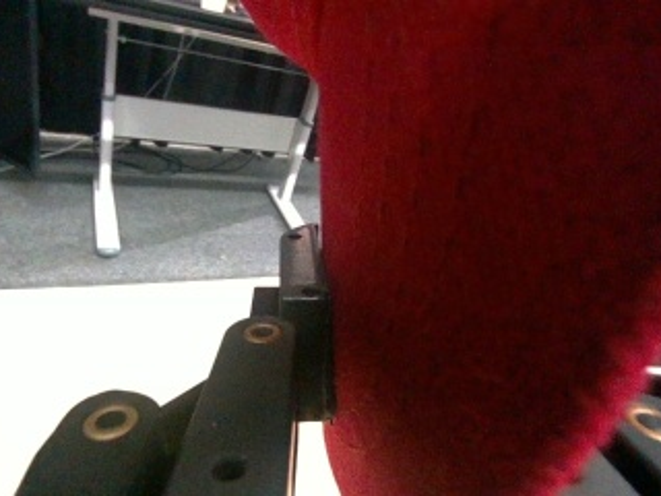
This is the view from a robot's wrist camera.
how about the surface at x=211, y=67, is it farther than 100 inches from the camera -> no
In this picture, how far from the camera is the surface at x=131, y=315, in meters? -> Close to 0.423 meters.
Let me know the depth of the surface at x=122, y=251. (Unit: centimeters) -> 134.0 centimeters, roughly.
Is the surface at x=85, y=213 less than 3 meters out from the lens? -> yes
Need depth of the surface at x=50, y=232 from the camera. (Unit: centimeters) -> Around 130.0 centimeters.
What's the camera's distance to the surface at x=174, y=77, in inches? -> The surface at x=174, y=77 sits about 62.4 inches away.
